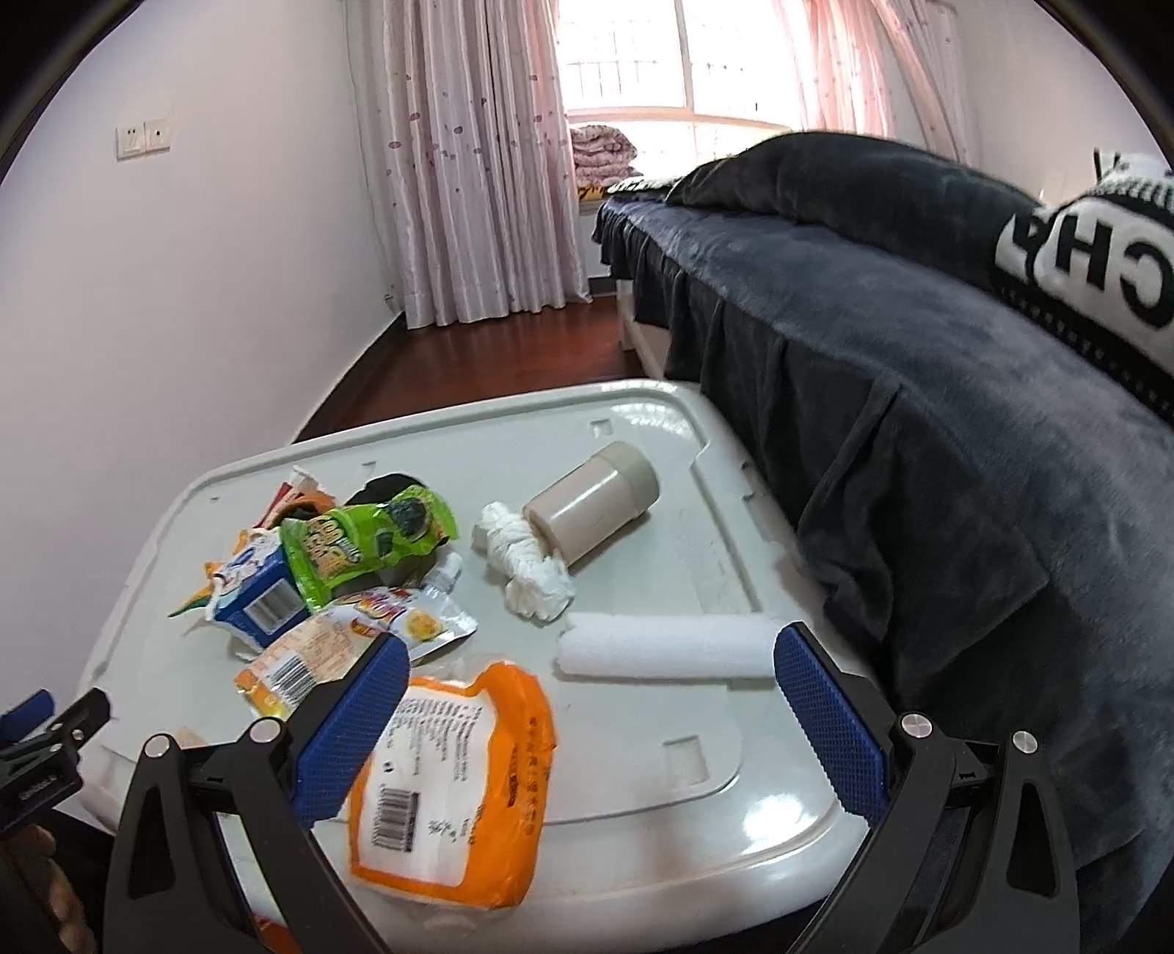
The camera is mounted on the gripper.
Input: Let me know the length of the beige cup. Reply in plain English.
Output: About 82 mm, I think.
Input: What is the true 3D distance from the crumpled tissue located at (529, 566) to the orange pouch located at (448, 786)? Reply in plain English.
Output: I get 130 mm.
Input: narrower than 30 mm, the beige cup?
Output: Nope
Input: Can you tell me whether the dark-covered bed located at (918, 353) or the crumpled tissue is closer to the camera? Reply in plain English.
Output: That would be the dark-covered bed.
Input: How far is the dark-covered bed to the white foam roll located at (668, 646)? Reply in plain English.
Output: About 197 mm, straight-line.
